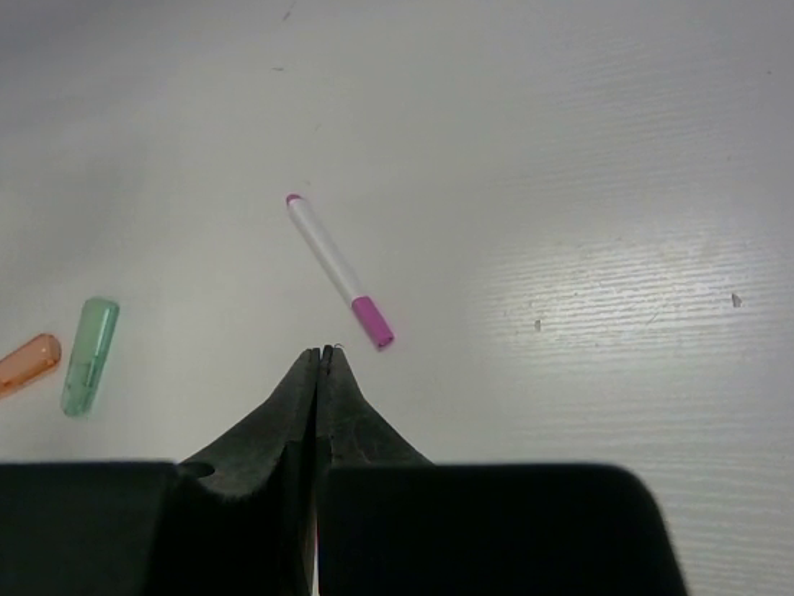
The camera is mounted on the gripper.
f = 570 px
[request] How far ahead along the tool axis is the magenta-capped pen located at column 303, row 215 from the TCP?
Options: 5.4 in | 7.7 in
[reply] 7.7 in
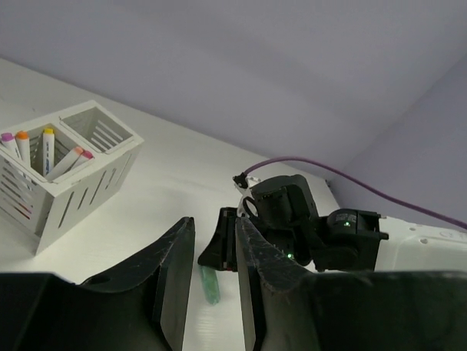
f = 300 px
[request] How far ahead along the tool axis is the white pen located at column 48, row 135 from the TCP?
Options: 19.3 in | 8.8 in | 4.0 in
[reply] 8.8 in
